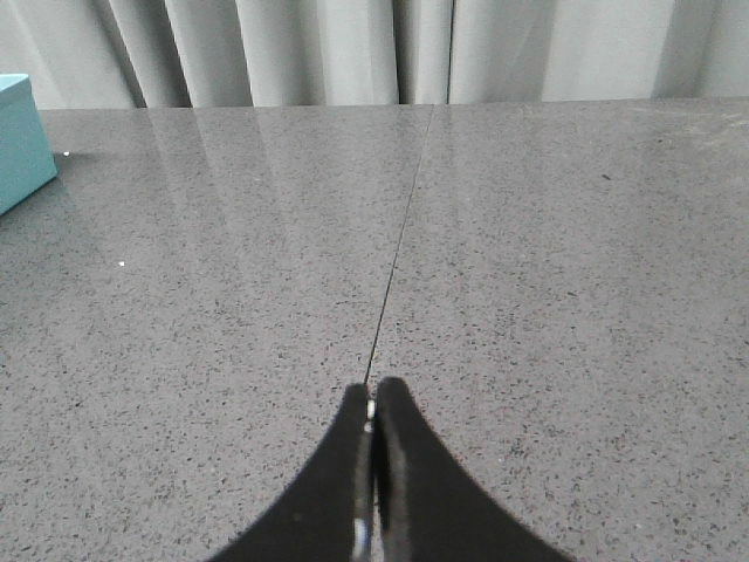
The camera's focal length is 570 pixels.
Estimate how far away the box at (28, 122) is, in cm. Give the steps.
Real size ≈ 10.8 cm
Edges: (28, 77), (28, 194)
Size in pixels = 194 − 77 = 117 px
Distance = focal length × real size ÷ size in pixels = 570 × 10.8 ÷ 117 = 52.6 cm
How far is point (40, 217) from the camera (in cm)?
52.7
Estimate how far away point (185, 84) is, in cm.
77.3
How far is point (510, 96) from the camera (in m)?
0.692
